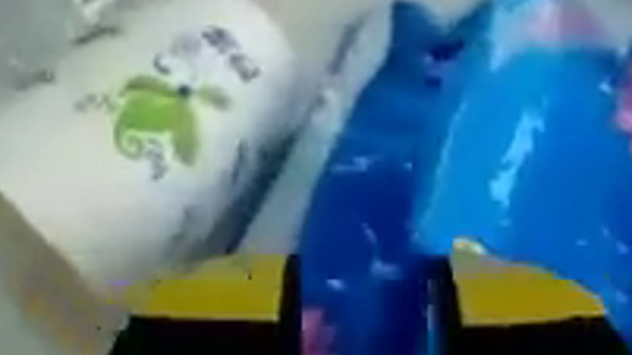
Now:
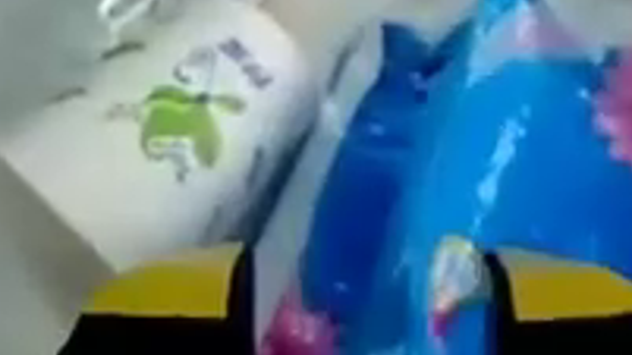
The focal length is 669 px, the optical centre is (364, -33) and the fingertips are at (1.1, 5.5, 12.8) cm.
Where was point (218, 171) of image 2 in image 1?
[197, 168]
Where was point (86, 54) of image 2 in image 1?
[57, 40]
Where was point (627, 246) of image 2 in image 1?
out of view
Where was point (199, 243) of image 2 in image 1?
[173, 245]
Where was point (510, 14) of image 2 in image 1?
out of view
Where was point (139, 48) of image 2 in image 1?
[115, 34]
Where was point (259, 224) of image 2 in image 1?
[243, 224]
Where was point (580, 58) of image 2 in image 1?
[603, 47]
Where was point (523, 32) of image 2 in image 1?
[546, 17]
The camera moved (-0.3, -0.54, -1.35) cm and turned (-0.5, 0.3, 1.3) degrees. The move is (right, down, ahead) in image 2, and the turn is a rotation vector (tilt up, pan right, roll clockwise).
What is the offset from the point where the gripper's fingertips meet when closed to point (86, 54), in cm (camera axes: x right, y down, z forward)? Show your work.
In image 1: (57, 40)
Lens distortion: too large to triangulate
Estimated depth: about 19.4 cm
Right of the camera: about -8.6 cm
Down from the camera: about 2.7 cm
Offset = (right, down, depth) - fingertips = (-8.6, 2.7, 19.4) - (1.1, 5.5, 12.8) = (-9.7, -2.8, 6.6) cm
Would the fingertips close on that exact spot? no
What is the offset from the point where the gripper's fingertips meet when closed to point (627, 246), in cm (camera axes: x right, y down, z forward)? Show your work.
In image 1: out of view, so can't triangulate
Estimated depth: about 14.3 cm
Right of the camera: about 6.4 cm
Down from the camera: about 6.8 cm
Offset = (right, down, depth) - fingertips = (6.4, 6.8, 14.3) - (1.1, 5.5, 12.8) = (5.3, 1.3, 1.5) cm
Would the fingertips close on that exact spot? no
